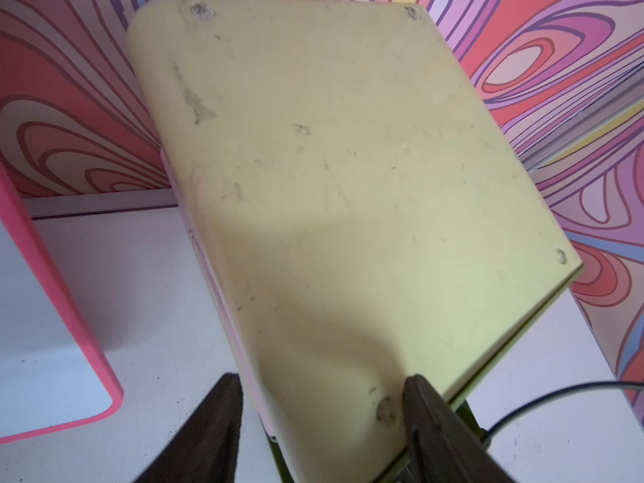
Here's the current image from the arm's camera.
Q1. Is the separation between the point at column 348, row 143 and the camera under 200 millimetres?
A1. yep

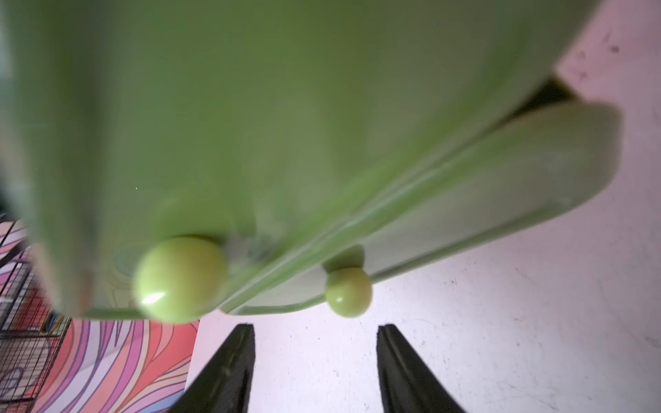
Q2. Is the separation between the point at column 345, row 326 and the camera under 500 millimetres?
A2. yep

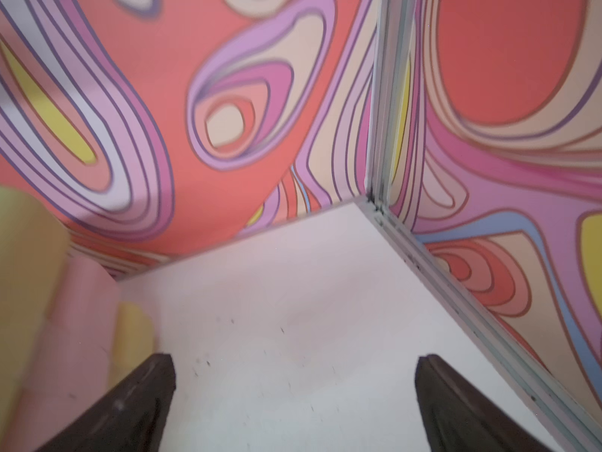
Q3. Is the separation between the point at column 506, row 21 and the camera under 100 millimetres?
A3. nope

